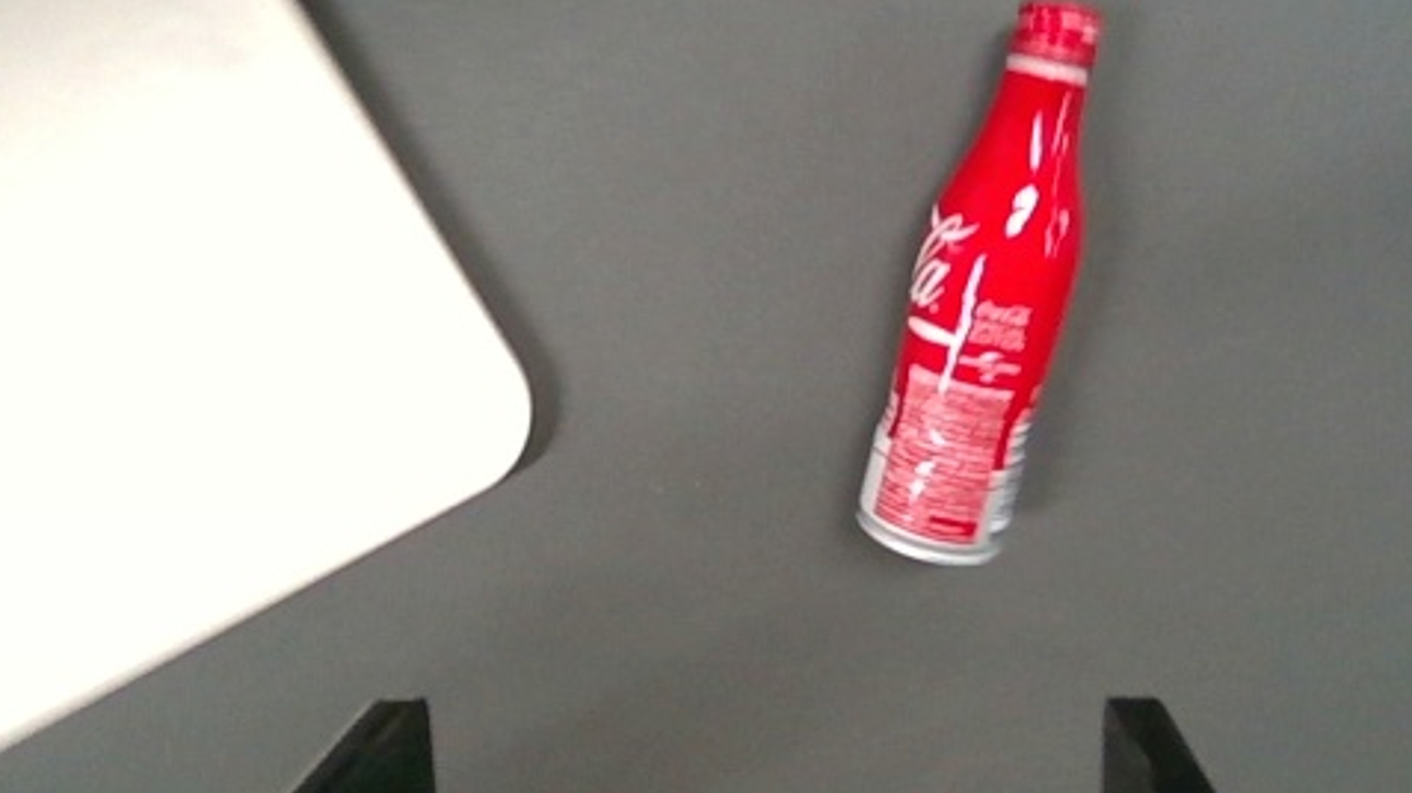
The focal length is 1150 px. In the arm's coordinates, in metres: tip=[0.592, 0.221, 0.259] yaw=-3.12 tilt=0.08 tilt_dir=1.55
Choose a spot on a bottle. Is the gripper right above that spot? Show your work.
Bottle: pixel (996, 270)
Going straight down, the gripper lands at: (806, 320)
Gap right in the image ≈ 0.062 m
Gap up in the image ≈ 0.026 m
Image right, in the arm's axes = (cos(yaw), sin(yaw)) = (cos(-3.12), sin(-3.12)) = (-1.000, -0.022)
Image up, in the arm's axes = (-sin(yaw), cos(yaw)) = (0.022, -1.000)
Move = gap right * image right + gap up * image up = 0.062 * (-1.000, -0.022) + 0.026 * (0.022, -1.000) = (-0.061, -0.027) m
Target = tip + move = (0.592, 0.221) + (-0.061, -0.027) = (0.531, 0.194) m
Length of the move = sqrt((-0.061)^2 + (-0.027)^2) = 0.067 m
Lined up (within 0.02 m)? 0.067 >= 0.02, so no
